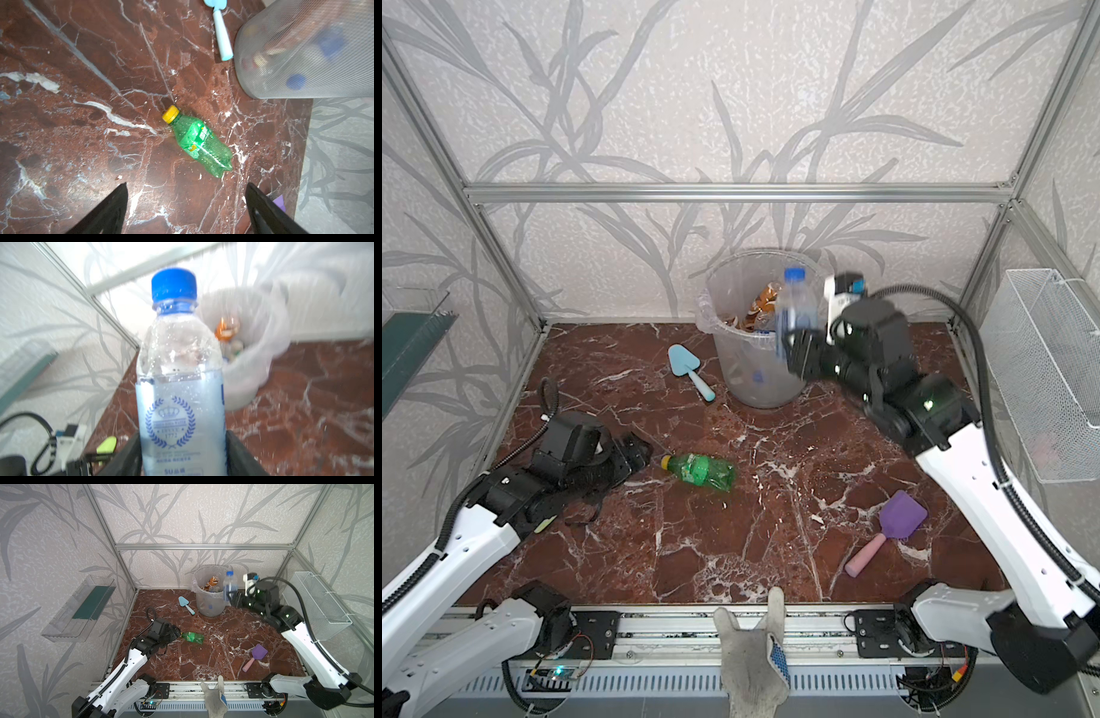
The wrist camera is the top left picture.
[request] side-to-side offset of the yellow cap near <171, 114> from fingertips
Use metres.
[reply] 0.024 metres to the left
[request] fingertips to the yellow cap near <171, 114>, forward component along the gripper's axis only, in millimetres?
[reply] around 141 millimetres
